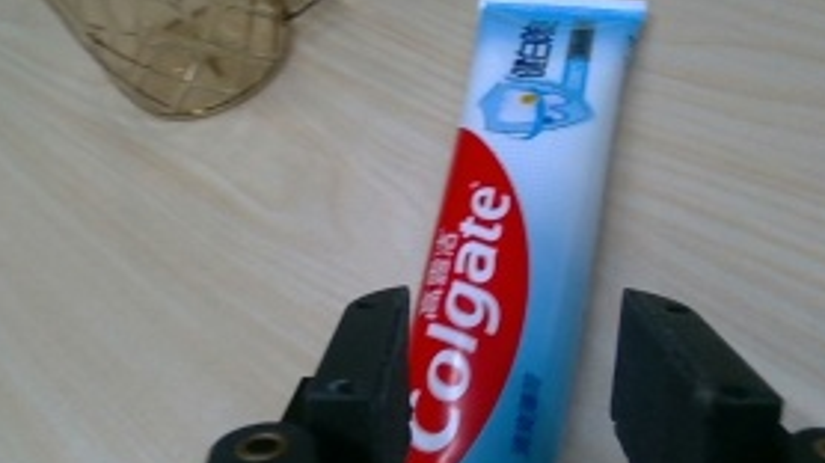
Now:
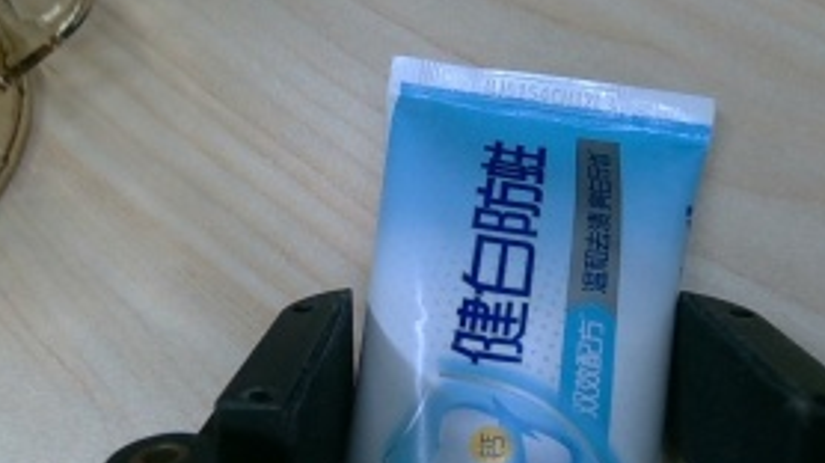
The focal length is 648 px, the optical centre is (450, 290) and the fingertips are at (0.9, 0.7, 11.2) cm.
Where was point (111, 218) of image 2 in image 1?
[332, 80]
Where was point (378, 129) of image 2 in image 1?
[471, 33]
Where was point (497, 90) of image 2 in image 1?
[534, 2]
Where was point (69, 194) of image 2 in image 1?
[312, 72]
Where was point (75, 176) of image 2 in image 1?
[314, 65]
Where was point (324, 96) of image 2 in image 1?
[445, 24]
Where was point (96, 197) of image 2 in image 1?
[326, 72]
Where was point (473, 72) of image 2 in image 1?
out of view
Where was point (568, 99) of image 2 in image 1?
[569, 4]
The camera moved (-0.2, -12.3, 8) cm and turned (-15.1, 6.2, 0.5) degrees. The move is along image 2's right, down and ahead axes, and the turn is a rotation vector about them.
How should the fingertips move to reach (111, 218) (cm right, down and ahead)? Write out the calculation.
Match in image 1: (332, 80)
Lens distortion: small
Without the rotation = (332, 80) rotated by (15.1, -6.2, -0.5) degrees = (233, -140)
Parallax in y = -140 - 218 = -358 px
Pixels from centre = -140 - 290 = -430 px
Depth = (focal length * move down - pixels from centre * move ahead) / parallax = (648 * (-12.3) - (-430) * 8) / (-358) = (-7970.4 - (-3440)) / (-358) = -4530.4 / (-358) = 12.7 cm
Right of the camera = (x - centre x) * depth / focal length = (111 - 450) * 12.7 / 648 = -6.6 cm
Down from the camera = (y - centre y) * depth / focal length = (218 - 290) * 12.7 / 648 = -1.4 cm
Offset = (right, down, depth) - fingertips = (-6.6, -1.4, 12.7) - (0.9, 0.7, 11.2) = (-7.5, -2.1, 1.5) cm
Would the fingertips close on that exact spot? no
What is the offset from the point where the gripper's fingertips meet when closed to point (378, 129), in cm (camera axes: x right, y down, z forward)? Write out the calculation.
Match in image 1: (471, 33)
Lens distortion: small
Without the rotation = (471, 33) rotated by (15.1, -6.2, -0.5) degrees = (395, -195)
Parallax in y = -195 - 129 = -324 px
Pixels from centre = -195 - 290 = -485 px
Depth = (focal length * move down - pixels from centre * move ahead) / parallax = (648 * (-12.3) - (-485) * 8) / (-324) = (-7970.4 - (-3880)) / (-324) = -4090.4 / (-324) = 12.6 cm
Right of the camera = (x - centre x) * depth / focal length = (378 - 450) * 12.6 / 648 = -1.4 cm
Down from the camera = (y - centre y) * depth / focal length = (129 - 290) * 12.6 / 648 = -3.1 cm
Offset = (right, down, depth) - fingertips = (-1.4, -3.1, 12.6) - (0.9, 0.7, 11.2) = (-2.3, -3.8, 1.4) cm
Would the fingertips close on that exact spot? no
